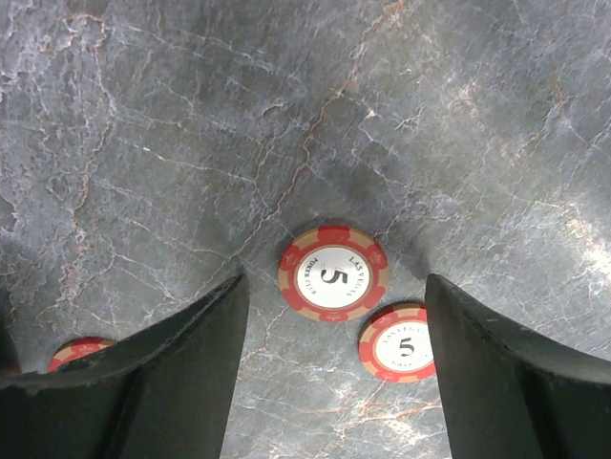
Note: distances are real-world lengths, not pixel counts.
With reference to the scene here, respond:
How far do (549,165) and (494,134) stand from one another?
2.3 cm

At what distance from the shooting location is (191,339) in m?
0.092

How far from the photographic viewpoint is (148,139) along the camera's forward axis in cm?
12.9

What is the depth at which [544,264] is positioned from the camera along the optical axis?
0.481 ft

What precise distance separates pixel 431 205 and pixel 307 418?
4.50 inches

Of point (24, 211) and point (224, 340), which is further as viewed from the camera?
point (24, 211)

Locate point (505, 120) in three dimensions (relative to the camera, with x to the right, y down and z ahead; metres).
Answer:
(0.062, -0.034, 0.123)

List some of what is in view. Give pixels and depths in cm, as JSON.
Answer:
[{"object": "red-white poker chip", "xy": [333, 273], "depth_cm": 14.9}]

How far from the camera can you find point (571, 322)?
159 millimetres

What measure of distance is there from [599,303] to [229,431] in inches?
6.63

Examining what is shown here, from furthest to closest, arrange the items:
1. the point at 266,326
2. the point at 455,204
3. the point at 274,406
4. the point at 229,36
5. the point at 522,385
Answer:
the point at 274,406 → the point at 266,326 → the point at 455,204 → the point at 229,36 → the point at 522,385

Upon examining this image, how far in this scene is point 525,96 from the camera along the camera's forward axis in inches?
4.70

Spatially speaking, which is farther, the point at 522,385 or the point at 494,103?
the point at 494,103

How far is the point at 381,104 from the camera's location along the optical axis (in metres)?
0.122

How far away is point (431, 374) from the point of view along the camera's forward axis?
0.170 metres

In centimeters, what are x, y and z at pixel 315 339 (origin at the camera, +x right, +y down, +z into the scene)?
(0.4, 4.4, 16.6)

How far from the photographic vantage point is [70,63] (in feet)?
0.395

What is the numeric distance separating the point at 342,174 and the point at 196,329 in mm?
66
